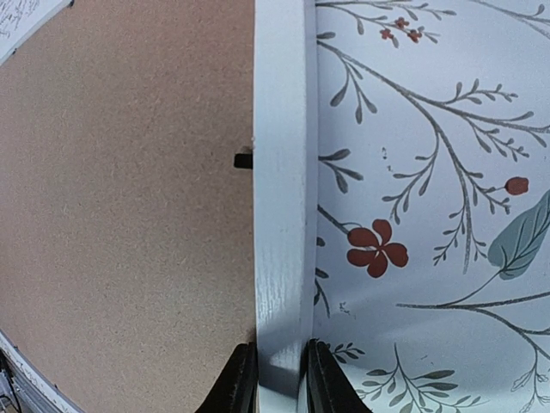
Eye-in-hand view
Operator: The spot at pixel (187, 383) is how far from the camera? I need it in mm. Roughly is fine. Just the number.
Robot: 116
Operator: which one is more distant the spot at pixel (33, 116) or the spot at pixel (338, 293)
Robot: spot at pixel (33, 116)
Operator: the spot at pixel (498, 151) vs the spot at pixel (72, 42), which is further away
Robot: spot at pixel (72, 42)
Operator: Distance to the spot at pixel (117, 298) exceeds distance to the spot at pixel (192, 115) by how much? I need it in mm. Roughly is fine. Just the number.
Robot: 26
